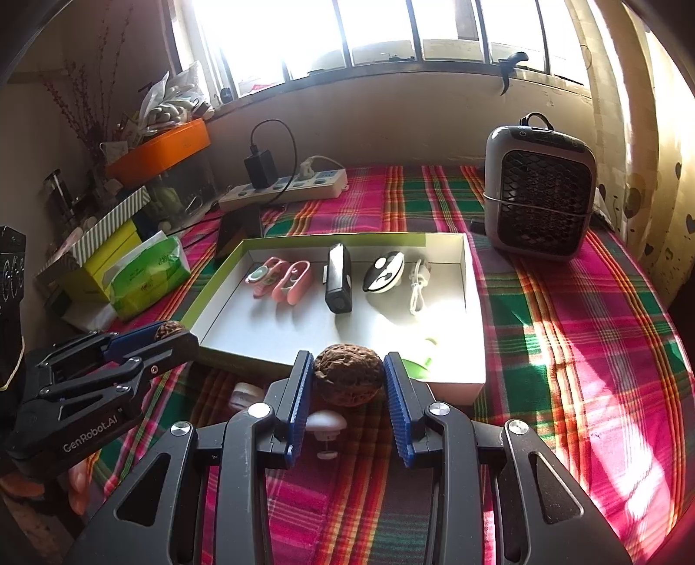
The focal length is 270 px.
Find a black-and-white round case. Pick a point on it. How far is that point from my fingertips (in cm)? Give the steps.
Where the fingertips would meet: pixel (347, 365), depth ≈ 12.9 cm
Black-and-white round case: pixel (384, 272), depth ≈ 23.0 cm
Ahead = object depth − fingertip depth = 23.0 − 12.9 = 10.1 cm
Right of the fingertips ≈ 3.3 cm
Down from the fingertips ≈ -5.3 cm
Straight-line distance = √(ahead² + right² + down²) = √(10.1² + 3.3² + (-5.3)²) = 11.9 cm
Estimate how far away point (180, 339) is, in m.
0.14
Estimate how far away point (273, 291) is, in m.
0.25
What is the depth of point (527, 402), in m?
0.14
